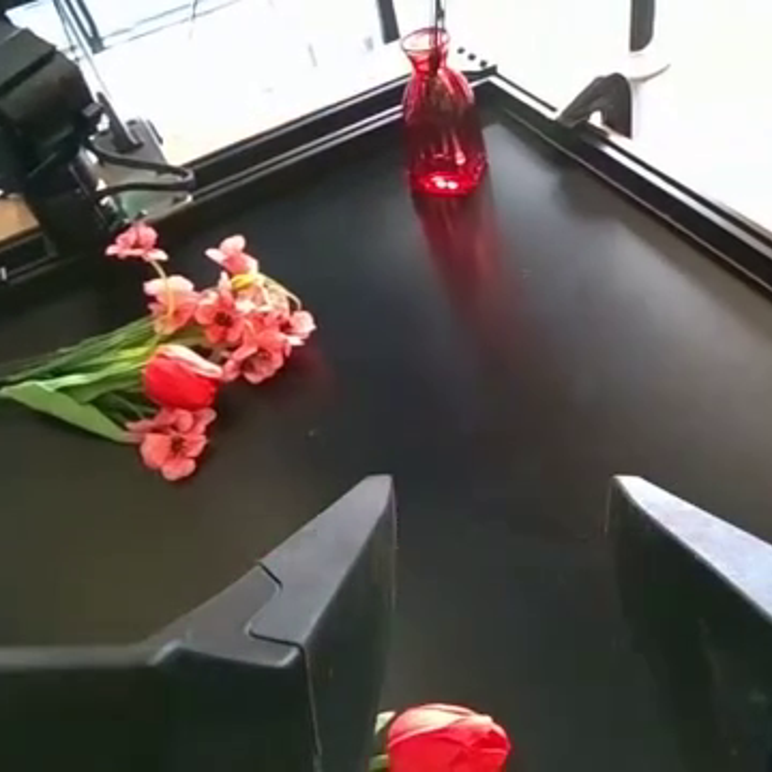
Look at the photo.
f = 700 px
Question: Figure out the three-component gripper-frame offset to the red tulip near 449,743.
Answer: 12 millimeters to the left; 161 millimeters down; 101 millimeters forward.

